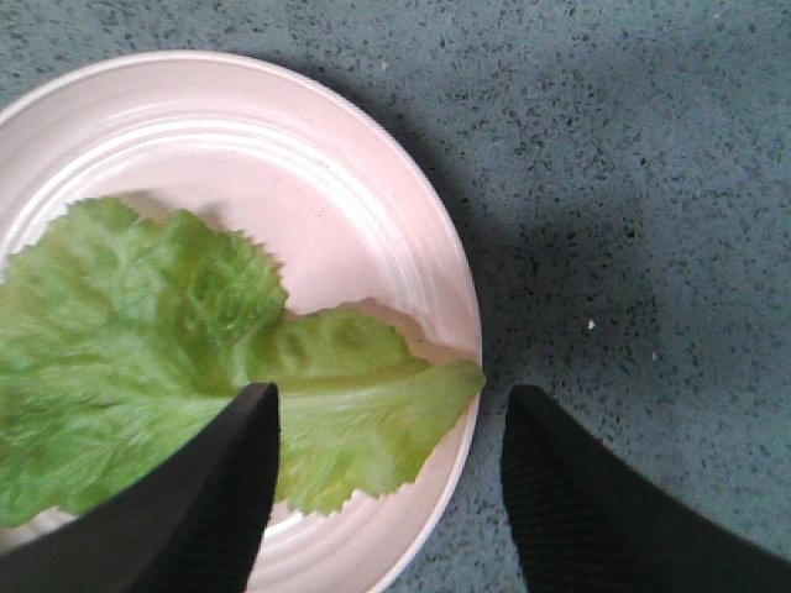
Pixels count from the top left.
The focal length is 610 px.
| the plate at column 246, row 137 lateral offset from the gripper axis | left by 5.1 cm |
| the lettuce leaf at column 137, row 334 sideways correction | left by 8.4 cm |
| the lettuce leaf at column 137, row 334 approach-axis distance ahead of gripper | 8.4 cm |
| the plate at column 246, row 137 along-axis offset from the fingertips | 12.0 cm |
